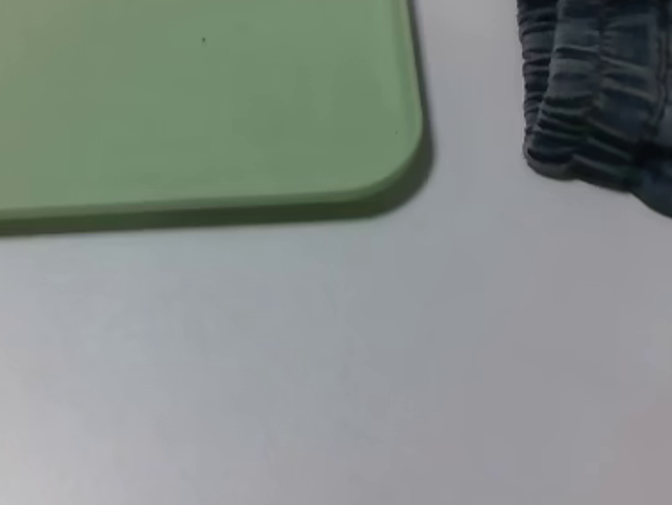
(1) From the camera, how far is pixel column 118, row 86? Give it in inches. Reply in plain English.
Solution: From where the picture was taken, pixel column 118, row 86 is about 17.5 inches away.
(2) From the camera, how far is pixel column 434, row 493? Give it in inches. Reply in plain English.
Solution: From where the picture was taken, pixel column 434, row 493 is about 14.1 inches away.
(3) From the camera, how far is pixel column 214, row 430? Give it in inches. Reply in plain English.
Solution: From where the picture was taken, pixel column 214, row 430 is about 14.6 inches away.
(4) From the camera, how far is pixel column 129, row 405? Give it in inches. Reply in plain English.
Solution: From where the picture was taken, pixel column 129, row 405 is about 14.8 inches away.
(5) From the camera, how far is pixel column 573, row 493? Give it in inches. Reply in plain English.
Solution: From where the picture was taken, pixel column 573, row 493 is about 14.2 inches away.
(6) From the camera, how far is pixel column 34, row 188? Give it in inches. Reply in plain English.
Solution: From where the picture was taken, pixel column 34, row 188 is about 16.6 inches away.
